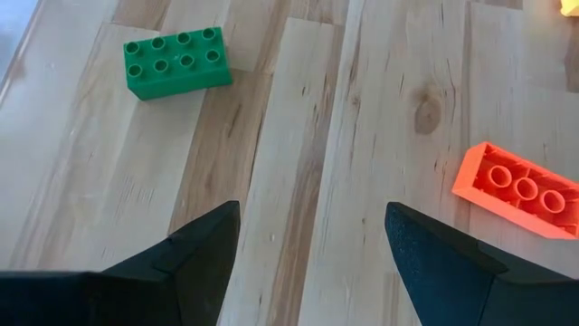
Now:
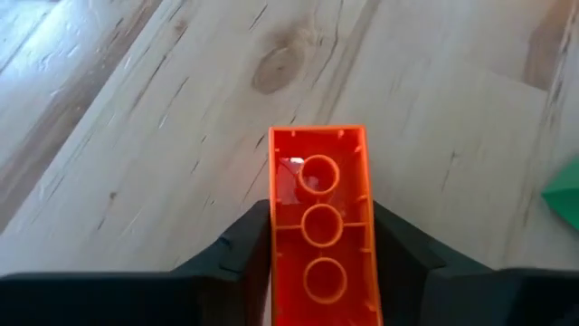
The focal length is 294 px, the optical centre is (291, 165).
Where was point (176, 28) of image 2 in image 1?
[353, 103]
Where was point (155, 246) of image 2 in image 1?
hidden
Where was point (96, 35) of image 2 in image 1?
[304, 121]
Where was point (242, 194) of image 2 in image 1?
[437, 198]
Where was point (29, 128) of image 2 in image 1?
[289, 193]
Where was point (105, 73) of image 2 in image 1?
[322, 145]
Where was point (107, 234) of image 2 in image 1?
[369, 244]
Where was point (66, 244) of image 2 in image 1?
[348, 257]
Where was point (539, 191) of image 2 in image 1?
out of view
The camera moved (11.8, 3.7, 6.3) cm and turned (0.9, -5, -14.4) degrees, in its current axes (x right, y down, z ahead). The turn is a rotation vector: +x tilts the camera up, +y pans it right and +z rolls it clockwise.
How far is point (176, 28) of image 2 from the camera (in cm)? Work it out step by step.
In image 1: (353, 103)
Lens distortion: small
Corrected for the turn = (353, 103) rotated by (-0.9, 5, 14.4) degrees = (393, 127)
Shift in x = 393 - 176 = 217 px
Pixels from centre = 393 - 291 = 102 px
Depth = (focal length × move right - pixels from centre × move ahead) / shift = (294 × 11.8 - 102 × 6.3) / 217 = (3469.2 - 642.6) / 217 = 2826.6 / 217 = 13.0 cm
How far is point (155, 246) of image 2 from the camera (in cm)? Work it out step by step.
In image 1: hidden, so can't triangulate
Estimated depth ≈ 10.8 cm
